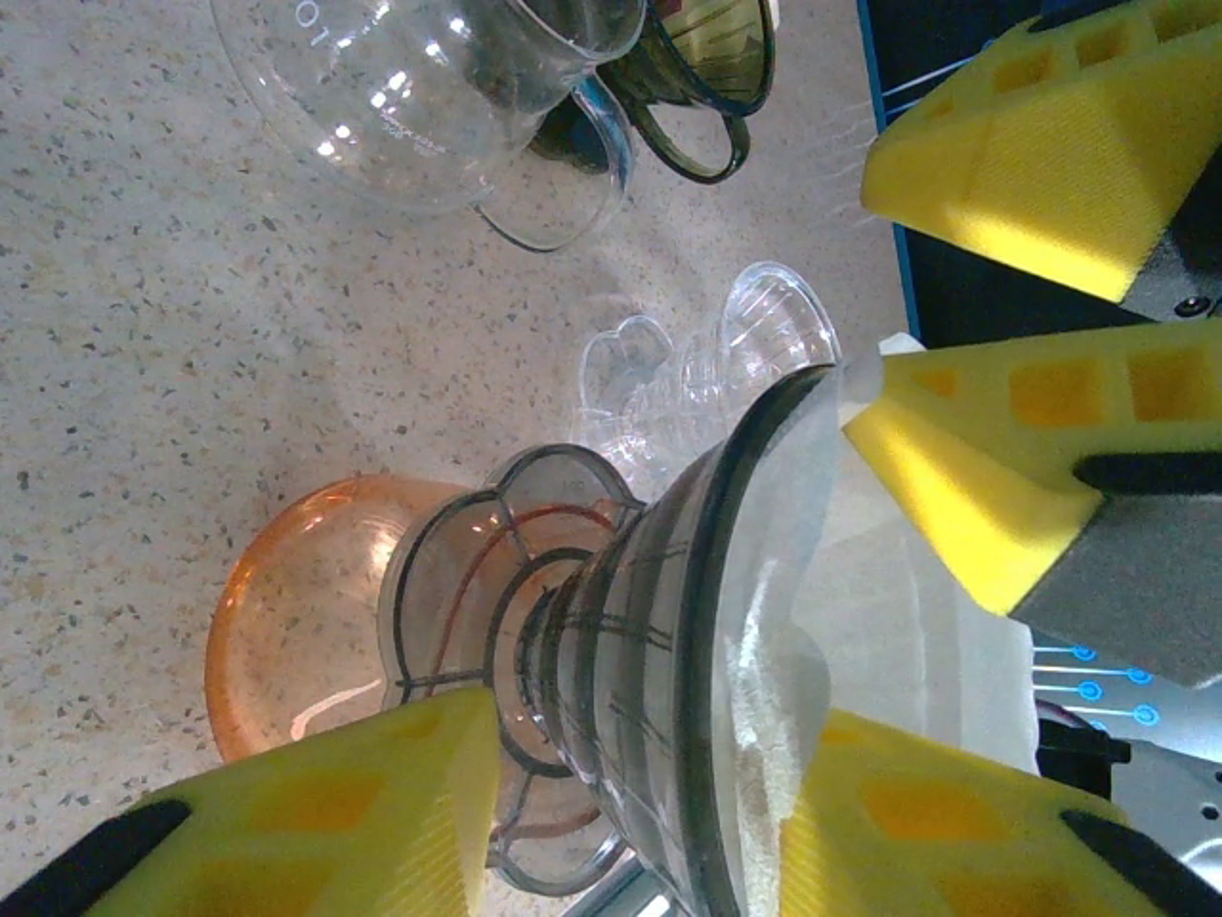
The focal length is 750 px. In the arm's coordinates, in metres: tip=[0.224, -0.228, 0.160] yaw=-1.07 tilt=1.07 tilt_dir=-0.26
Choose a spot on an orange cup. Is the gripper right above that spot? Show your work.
Orange cup: at (308, 623)
Where the gripper would land: (621, 730)
Error right in the image ≈ 0.038 m, after correcting for the viewing angle (in raw pixels, the point is left of the landing spot)
Error up in the image ≈ 0.012 m
Image right, in the arm's axes = (cos(yaw), sin(yaw)) = (cos(-1.07), sin(-1.07)) = (0.480, -0.877)
Image up, in the arm's axes = (-sin(yaw), cos(yaw)) = (0.877, 0.480)
Move = error right × image right + error up × image up = 0.038 × (0.480, -0.877) + 0.012 × (0.877, 0.480) = (0.029, -0.028) m
Goal = tip + move = (0.224, -0.228) + (0.029, -0.028) = (0.253, -0.256) m
Length of the move = √(0.029² + (-0.028)²) = 0.040 m
Lined up (within 0.02 m)? 0.040 ≥ 0.02, so no
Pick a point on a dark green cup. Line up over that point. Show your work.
Dark green cup: at (707, 58)
Where the gripper would land: (621, 730)
Error right in the image ≈ 0.161 m
Error up in the image ≈ 0.249 m
Image right, in the arm's axes = (cos(yaw), sin(yaw)) = (cos(-1.07), sin(-1.07)) = (0.480, -0.877)
Image up, in the arm's axes = (-sin(yaw), cos(yaw)) = (0.877, 0.480)
Move = error right × image right + error up × image up = 0.161 × (0.480, -0.877) + 0.249 × (0.877, 0.480) = (0.296, -0.022) m
Goal = tip + move = (0.224, -0.228) + (0.296, -0.022) = (0.520, -0.250) m
Length of the move = √(0.296² + (-0.022)²) = 0.297 m
Already lined up (within 0.02 m)? 0.297 ≥ 0.02, so no
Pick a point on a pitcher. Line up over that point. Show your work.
Pitcher: at (421, 94)
Where the gripper would land: (621, 730)
Error right in the image ≈ 0.030 m, after correcting for the viewing angle (in raw pixels, the point is left of the landing spot)
Error up in the image ≈ 0.159 m
Image right, in the arm's axes = (cos(yaw), sin(yaw)) = (cos(-1.07), sin(-1.07)) = (0.480, -0.877)
Image up, in the arm's axes = (-sin(yaw), cos(yaw)) = (0.877, 0.480)
Move = error right × image right + error up × image up = 0.030 × (0.480, -0.877) + 0.159 × (0.877, 0.480) = (0.154, 0.050) m
Goal = tip + move = (0.224, -0.228) + (0.154, 0.050) = (0.378, -0.178) m
Length of the move = √(0.154² + 0.050²) = 0.162 m
Already lined up (within 0.02 m)? 0.162 ≥ 0.02, so no
